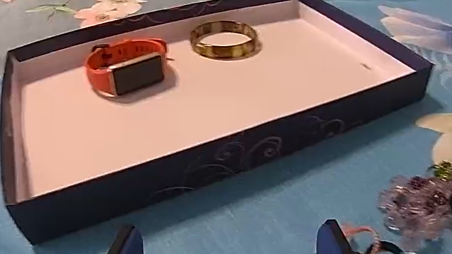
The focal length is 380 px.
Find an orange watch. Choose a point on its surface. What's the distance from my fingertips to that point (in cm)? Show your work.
Where the fingertips would meet: pixel (228, 231), depth ≈ 13.1 cm
Orange watch: pixel (131, 64), depth ≈ 25.8 cm
Ahead = object depth - fingertip depth = 25.8 - 13.1 = 12.7 cm
Right of the fingertips ≈ -6.9 cm
Down from the fingertips ≈ -8.4 cm
Total distance = sqrt(ahead^2 + right^2 + down^2) = sqrt(12.7^2 + (-6.9)^2 + (-8.4)^2) = 16.7 cm
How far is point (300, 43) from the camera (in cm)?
33.8
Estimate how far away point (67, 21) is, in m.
0.498
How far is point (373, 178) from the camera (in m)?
0.208
